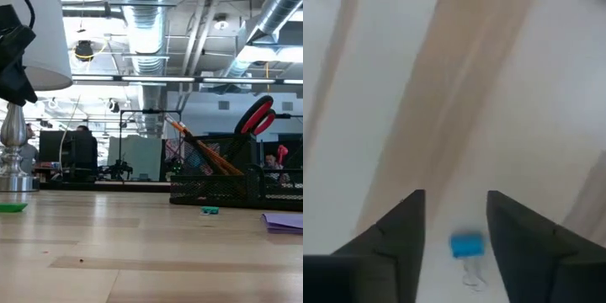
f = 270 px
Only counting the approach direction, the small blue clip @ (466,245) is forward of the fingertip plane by 1.2 cm.
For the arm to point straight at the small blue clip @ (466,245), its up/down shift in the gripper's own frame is 3.2 cm down.
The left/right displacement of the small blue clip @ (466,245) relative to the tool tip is 0.6 cm right.
